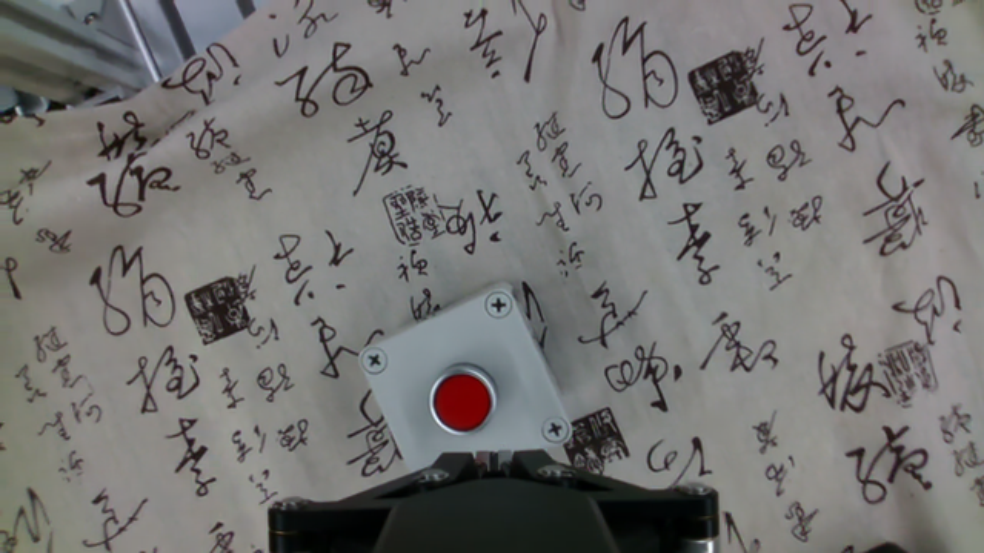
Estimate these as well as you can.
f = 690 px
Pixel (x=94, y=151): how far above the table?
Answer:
0.021 m.
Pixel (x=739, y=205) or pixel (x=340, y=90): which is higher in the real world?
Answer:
Pixel (x=340, y=90).
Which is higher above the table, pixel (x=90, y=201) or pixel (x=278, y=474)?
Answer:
Pixel (x=90, y=201).
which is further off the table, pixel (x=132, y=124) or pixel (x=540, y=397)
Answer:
Pixel (x=540, y=397).
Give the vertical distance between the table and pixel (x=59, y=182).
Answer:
0.039 m.
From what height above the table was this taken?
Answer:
0.379 m.
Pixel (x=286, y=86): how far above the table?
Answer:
0.036 m.
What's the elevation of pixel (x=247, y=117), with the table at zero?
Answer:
0.035 m.
